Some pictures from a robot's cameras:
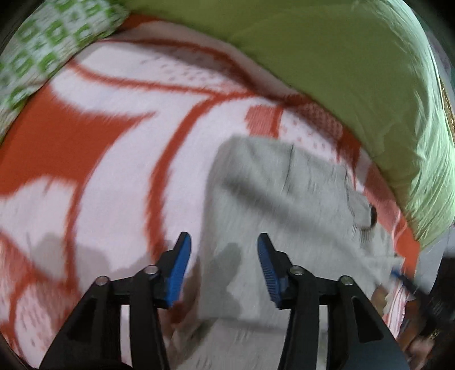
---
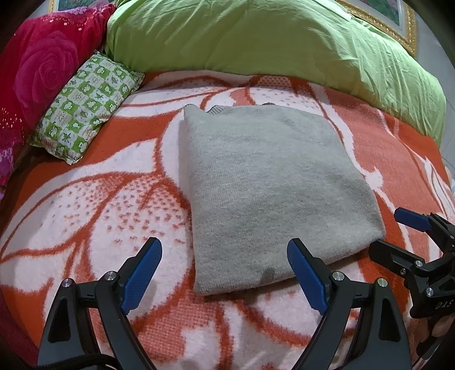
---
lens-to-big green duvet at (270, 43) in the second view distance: 13.3 inches
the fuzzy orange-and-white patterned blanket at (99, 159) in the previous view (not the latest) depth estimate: 5.5 inches
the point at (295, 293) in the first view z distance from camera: 2.6 inches
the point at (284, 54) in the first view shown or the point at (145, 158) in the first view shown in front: the point at (145, 158) in the first view shown
